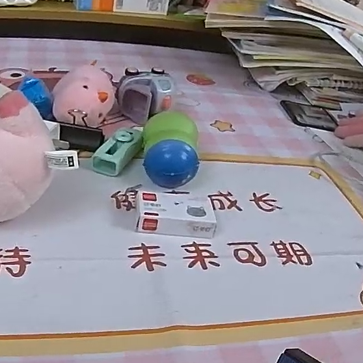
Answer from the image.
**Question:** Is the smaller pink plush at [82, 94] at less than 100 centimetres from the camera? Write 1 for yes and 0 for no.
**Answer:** 1

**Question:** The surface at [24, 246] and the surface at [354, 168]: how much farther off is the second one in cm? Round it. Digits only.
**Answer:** 20

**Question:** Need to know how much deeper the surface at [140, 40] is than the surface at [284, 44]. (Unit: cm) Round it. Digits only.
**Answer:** 15

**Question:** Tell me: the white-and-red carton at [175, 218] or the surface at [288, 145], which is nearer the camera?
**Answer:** white-and-red carton at [175, 218]

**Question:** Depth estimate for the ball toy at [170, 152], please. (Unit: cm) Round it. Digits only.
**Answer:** 37

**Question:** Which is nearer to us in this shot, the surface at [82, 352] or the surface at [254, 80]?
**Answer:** surface at [82, 352]

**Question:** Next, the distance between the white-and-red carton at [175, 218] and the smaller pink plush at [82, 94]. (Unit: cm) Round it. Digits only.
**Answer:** 15

